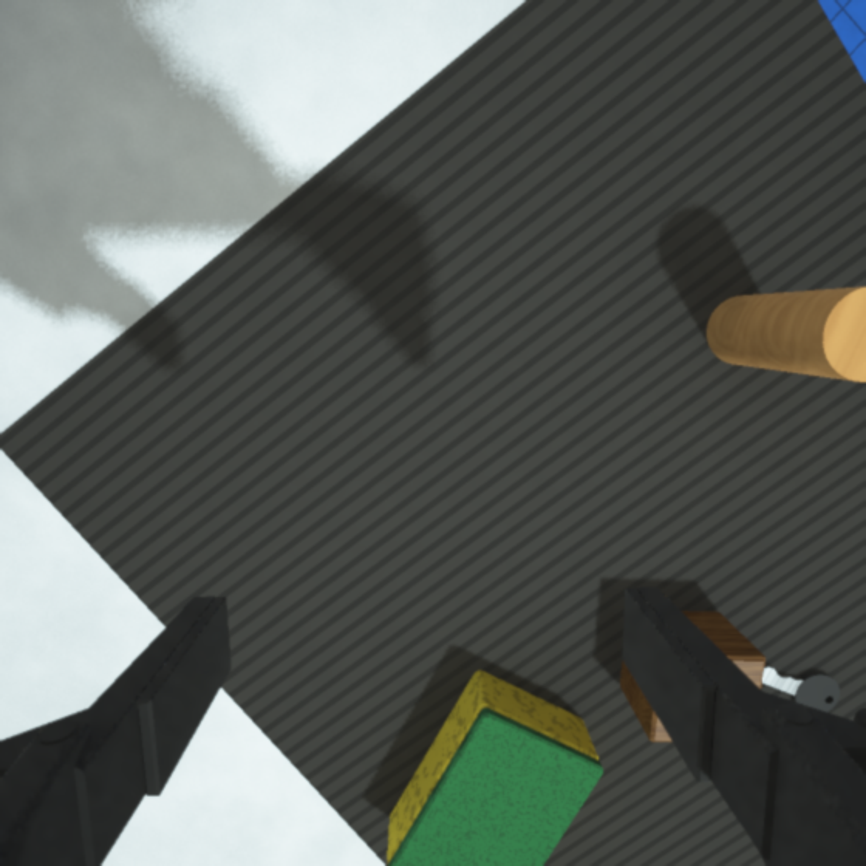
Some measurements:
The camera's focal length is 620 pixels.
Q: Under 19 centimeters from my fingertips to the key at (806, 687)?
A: no
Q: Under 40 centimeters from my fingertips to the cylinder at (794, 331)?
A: yes
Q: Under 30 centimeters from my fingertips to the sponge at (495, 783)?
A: yes
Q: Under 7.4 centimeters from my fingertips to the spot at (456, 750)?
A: no
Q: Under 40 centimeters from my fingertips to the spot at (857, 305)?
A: yes
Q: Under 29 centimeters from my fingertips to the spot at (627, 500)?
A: yes
